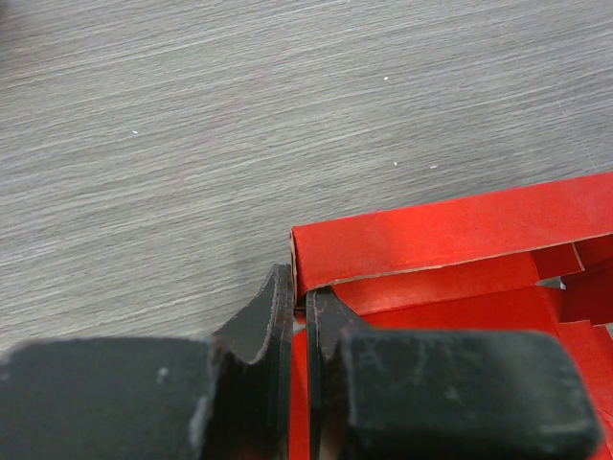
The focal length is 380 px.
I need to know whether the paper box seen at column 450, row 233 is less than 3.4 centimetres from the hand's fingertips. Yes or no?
No
